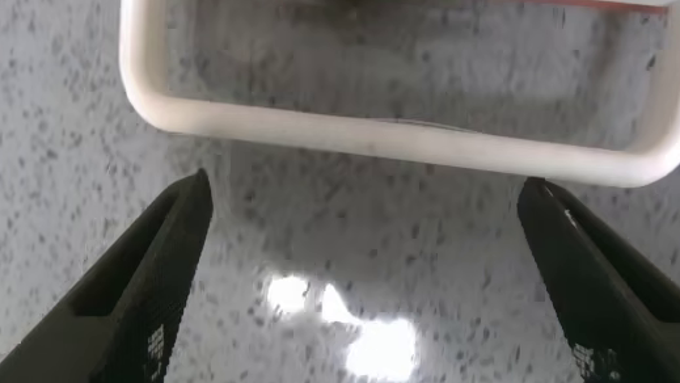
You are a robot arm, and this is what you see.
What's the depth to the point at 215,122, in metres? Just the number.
0.11
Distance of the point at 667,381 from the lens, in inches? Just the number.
3
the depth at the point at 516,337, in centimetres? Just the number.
16
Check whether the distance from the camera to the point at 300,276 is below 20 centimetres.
Yes.
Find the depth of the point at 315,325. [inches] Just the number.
6
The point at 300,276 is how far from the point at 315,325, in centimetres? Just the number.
2
